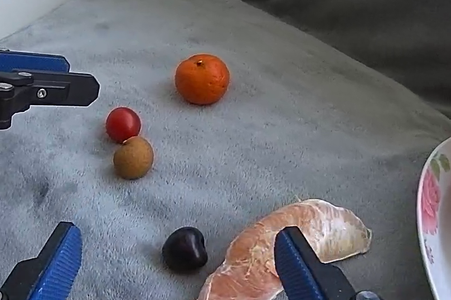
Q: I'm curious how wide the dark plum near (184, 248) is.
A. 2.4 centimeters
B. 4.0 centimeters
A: A. 2.4 centimeters
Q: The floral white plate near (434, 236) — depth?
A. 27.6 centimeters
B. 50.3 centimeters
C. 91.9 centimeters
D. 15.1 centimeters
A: D. 15.1 centimeters
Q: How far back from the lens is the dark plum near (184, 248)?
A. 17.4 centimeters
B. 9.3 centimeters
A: A. 17.4 centimeters
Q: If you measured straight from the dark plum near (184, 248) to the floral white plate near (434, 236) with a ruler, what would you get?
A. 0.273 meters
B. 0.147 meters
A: B. 0.147 meters
